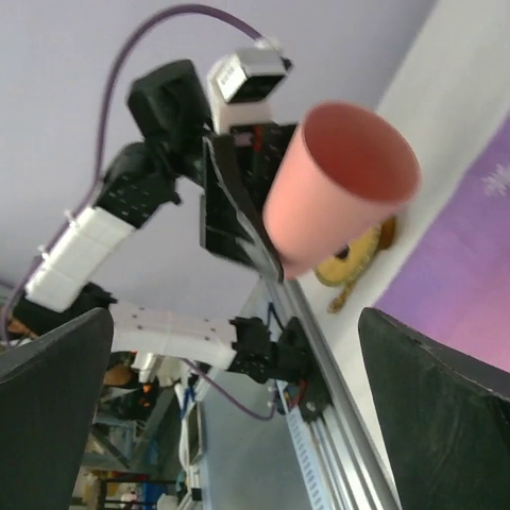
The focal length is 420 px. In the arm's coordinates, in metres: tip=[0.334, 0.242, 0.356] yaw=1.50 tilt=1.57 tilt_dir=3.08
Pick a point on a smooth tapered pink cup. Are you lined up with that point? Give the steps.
Smooth tapered pink cup: pixel (347, 174)
Spot straight below the gripper: right of the image
Error right in the image ≈ -0.023 m
Error up in the image ≈ 0.162 m
Image right, in the arm's axes = (cos(yaw), sin(yaw)) = (cos(1.50), sin(1.50)) = (0.071, 0.997)
Image up, in the arm's axes = (-sin(yaw), cos(yaw)) = (-0.997, 0.071)
Move = error right · image right + error up · image up = -0.023 · (0.071, 0.997) + 0.162 · (-0.997, 0.071) = (-0.163, -0.011) m
New position = tip + move = (0.334, 0.242) + (-0.163, -0.011) = (0.171, 0.231) m
Distance to move = √((-0.163)² + (-0.011)²) = 0.163 m
Lined up (within 0.02 m)? 0.163 ≥ 0.02, so no
